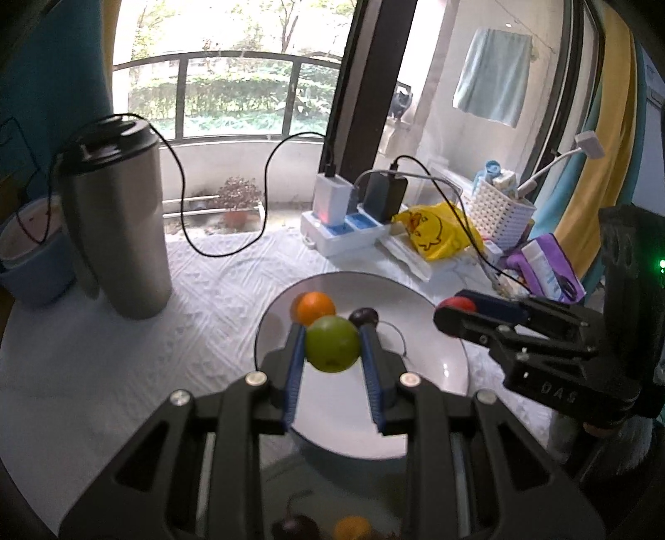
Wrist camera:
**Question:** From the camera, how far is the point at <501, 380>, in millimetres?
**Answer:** Estimated at 209 mm.

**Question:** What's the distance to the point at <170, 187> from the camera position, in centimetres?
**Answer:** I'd estimate 141.3 cm.

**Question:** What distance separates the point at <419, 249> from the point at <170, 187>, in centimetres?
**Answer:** They're about 170.2 cm apart.

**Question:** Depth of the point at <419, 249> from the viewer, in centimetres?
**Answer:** I'd say 31.6 cm.

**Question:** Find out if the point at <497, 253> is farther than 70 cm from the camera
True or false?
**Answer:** false

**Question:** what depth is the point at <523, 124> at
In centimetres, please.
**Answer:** I'd say 96.7 cm.

